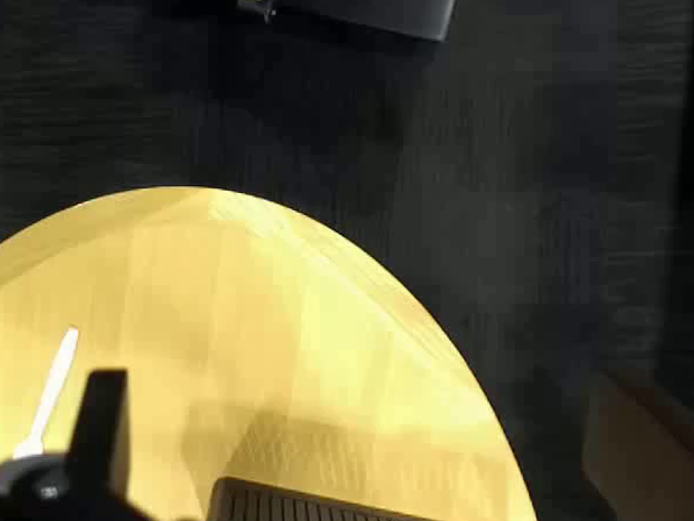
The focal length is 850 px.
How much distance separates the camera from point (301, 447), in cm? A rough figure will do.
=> I'd estimate 73 cm.
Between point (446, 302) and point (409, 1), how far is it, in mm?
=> About 430 mm, straight-line.
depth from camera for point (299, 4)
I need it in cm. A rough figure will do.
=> I'd estimate 119 cm.
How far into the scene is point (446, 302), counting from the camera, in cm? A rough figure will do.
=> 131 cm or so.
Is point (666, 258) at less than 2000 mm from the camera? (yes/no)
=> Yes.
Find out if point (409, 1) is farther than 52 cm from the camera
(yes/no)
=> Yes.
